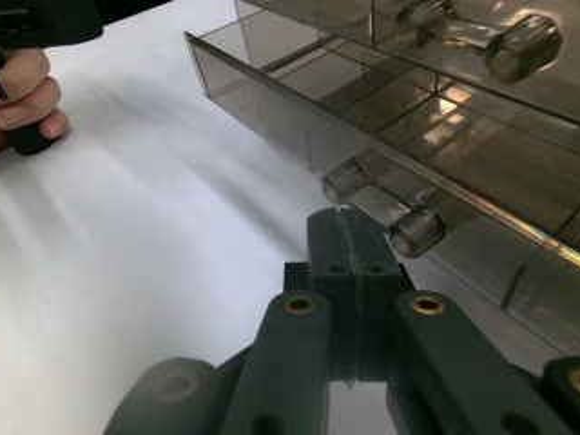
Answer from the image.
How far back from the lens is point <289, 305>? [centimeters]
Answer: Depth: 7.0 centimeters.
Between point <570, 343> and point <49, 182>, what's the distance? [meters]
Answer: They're about 0.248 meters apart.
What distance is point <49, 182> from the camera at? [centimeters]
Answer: I'd say 22.7 centimeters.
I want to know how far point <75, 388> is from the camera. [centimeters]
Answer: 14.1 centimeters or so.
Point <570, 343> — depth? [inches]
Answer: 2.8 inches.
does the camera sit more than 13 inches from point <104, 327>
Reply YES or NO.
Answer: NO
